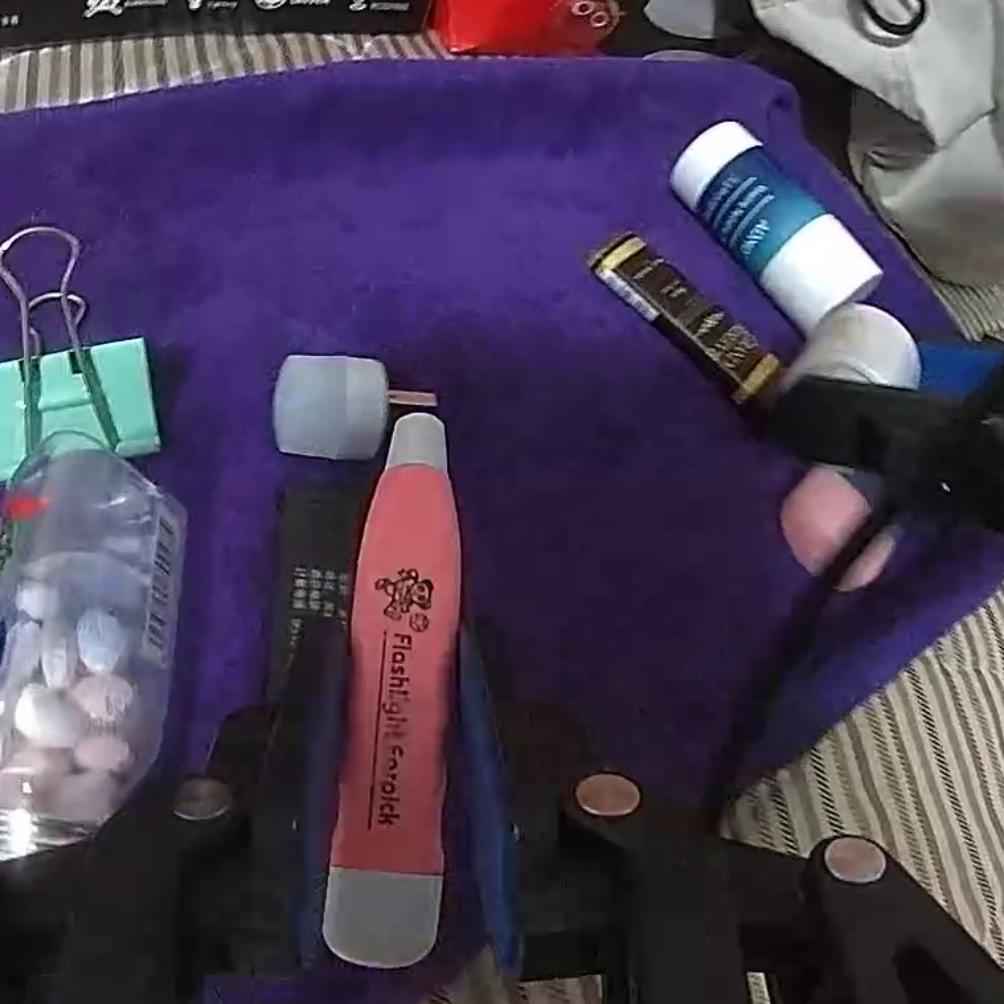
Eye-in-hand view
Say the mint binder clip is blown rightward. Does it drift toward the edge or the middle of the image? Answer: The middle
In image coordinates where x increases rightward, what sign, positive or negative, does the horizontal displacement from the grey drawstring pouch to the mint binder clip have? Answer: Negative
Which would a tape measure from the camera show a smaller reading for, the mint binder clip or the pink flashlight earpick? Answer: The pink flashlight earpick
